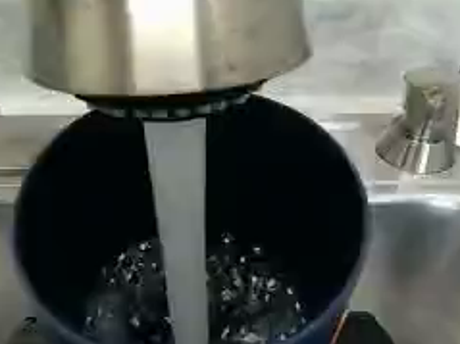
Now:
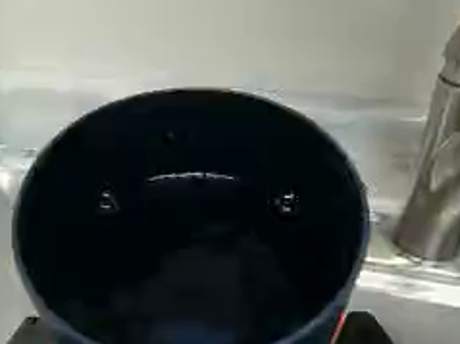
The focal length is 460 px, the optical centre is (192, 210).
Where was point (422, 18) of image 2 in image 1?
out of view
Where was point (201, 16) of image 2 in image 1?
out of view
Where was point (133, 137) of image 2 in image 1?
moved
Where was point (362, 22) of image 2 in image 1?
out of view
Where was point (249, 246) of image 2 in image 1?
moved
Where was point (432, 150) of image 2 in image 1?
hidden
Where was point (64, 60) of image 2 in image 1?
out of view
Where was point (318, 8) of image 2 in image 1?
out of view
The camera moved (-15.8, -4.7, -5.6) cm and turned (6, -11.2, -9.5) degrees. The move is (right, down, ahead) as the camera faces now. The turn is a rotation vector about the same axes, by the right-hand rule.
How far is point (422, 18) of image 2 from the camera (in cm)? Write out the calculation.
Same point in image 1: out of view, so can't triangulate
Depth by eye: about 39.1 cm
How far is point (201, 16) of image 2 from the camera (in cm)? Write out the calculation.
Same point in image 1: out of view, so can't triangulate
Depth by eye: about 44.0 cm
